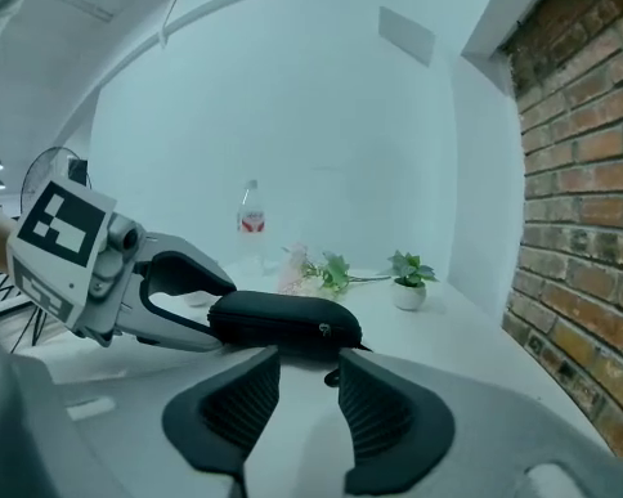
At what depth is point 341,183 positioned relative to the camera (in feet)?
2.00

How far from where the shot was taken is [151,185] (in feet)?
2.69

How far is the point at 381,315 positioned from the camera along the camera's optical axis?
280 millimetres

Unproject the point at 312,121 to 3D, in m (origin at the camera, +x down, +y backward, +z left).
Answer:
(-0.439, -0.600, -0.003)

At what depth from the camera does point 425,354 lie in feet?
0.60

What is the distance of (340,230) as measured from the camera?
0.63m

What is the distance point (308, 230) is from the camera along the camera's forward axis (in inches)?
25.95

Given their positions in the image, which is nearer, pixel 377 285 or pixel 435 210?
pixel 377 285

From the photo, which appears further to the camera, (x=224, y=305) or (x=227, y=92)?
(x=227, y=92)

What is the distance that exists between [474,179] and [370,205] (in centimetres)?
30.6

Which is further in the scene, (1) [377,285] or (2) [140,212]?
(2) [140,212]

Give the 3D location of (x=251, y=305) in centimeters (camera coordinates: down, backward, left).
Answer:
(5.4, -17.4, 5.7)

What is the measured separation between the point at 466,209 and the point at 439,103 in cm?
33.0

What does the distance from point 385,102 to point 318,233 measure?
0.50 m

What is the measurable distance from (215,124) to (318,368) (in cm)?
91.4

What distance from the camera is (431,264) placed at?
0.52 m

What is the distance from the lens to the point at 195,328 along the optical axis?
0.482 feet

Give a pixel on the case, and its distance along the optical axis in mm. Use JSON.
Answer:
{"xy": [282, 317], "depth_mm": 162}
